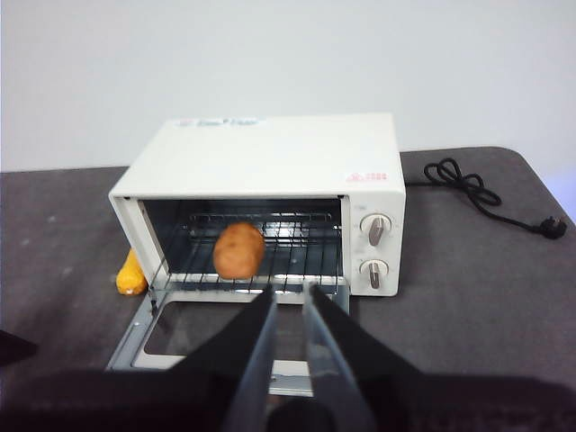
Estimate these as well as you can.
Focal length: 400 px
In reality, the orange-brown potato at (x=238, y=250) is 6.4 centimeters wide.
Between the orange-brown potato at (x=238, y=250) and the small bright yellow lumpy ball at (x=130, y=274), the one more in the foreground is the orange-brown potato.
Measured from the camera, the cream-white oven at (x=280, y=148) is 55.7 centimeters away.
